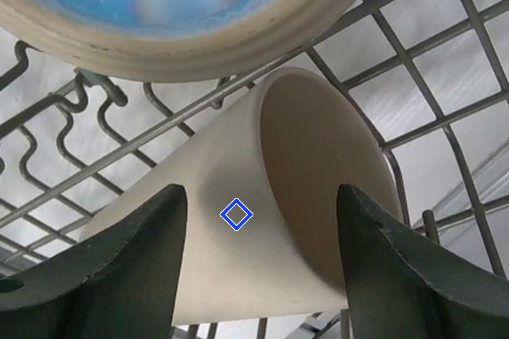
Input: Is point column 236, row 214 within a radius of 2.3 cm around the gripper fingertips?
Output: yep
